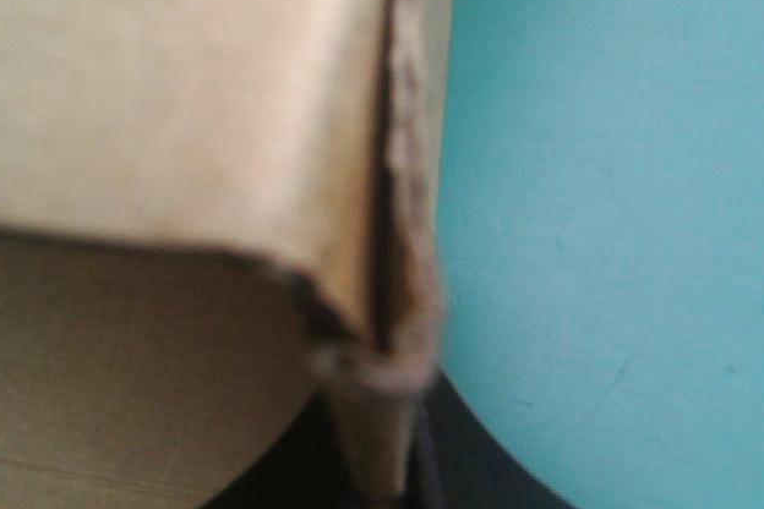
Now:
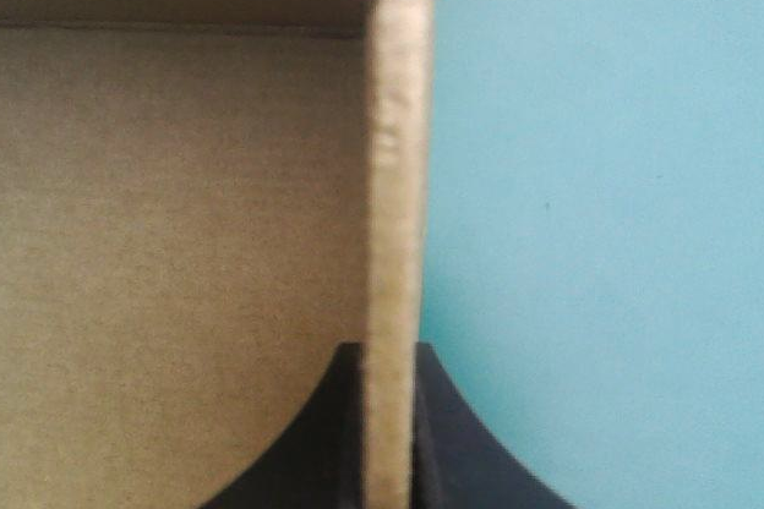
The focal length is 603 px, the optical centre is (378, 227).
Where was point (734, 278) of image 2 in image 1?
out of view
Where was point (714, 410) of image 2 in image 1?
out of view
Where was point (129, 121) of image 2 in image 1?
out of view
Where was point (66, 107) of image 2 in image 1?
out of view
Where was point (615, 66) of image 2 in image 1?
out of view
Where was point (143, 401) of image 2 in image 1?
out of view
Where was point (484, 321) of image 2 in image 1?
[678, 108]
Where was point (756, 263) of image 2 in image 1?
out of view
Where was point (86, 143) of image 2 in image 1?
out of view
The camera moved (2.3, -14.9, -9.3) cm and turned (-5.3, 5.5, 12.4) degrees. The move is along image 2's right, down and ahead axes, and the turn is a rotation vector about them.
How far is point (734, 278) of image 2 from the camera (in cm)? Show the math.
Same point in image 1: out of view, so can't triangulate
Estimated depth ≈ 33.2 cm
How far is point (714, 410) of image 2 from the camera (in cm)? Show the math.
Same point in image 1: out of view, so can't triangulate
Estimated depth ≈ 32.2 cm
